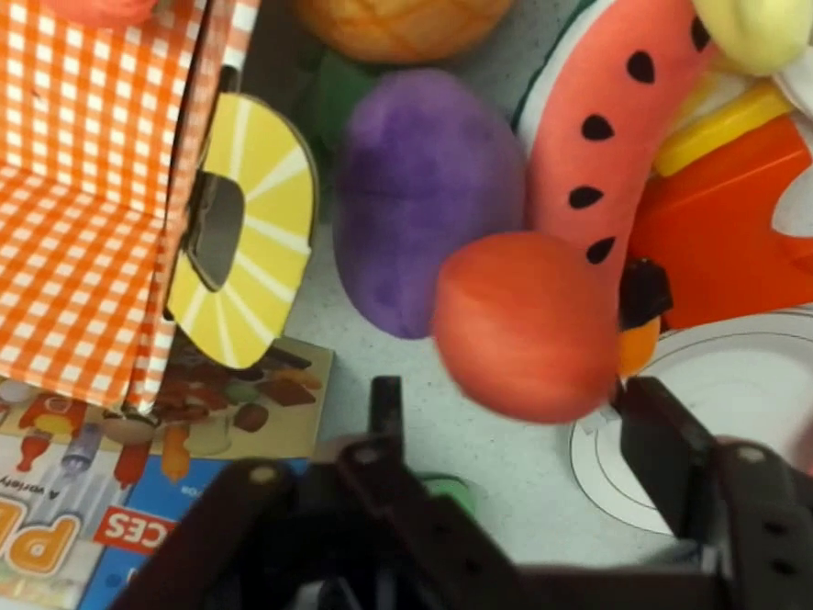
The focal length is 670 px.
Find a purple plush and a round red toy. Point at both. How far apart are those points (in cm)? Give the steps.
Purple plush: at (426, 197), depth ≈ 19.0 cm
Round red toy: at (527, 325), depth ≈ 15.1 cm
Gap across the image ≈ 4.2 cm
Depth gap = 19.0 − 15.1 = 3.9 cm
Total distance = √(gap across the image² + depth gap²) = √(4.2² + 3.9²) = 5.7 cm
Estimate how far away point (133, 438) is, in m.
0.260
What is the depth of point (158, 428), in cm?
26.8
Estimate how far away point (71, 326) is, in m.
0.243
